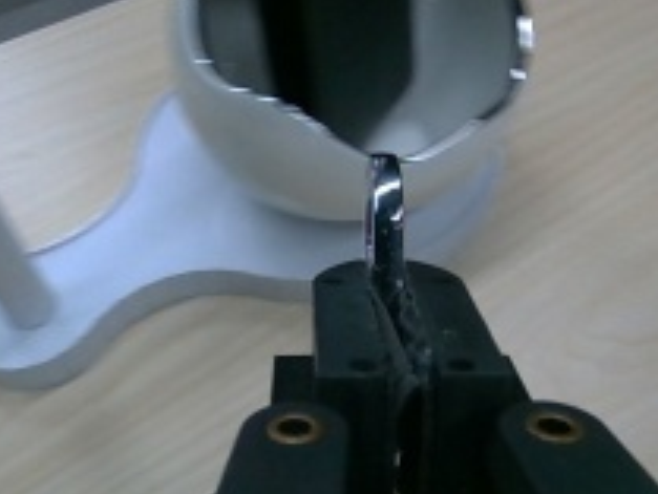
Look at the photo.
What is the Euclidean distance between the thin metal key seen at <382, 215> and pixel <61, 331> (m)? 0.189 m
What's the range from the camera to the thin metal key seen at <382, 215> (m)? 0.109 m
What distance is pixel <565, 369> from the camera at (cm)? 25.4 cm
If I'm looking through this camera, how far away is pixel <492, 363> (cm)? 8.1 cm
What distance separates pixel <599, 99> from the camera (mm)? 354 mm
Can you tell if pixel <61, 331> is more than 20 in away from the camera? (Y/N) N
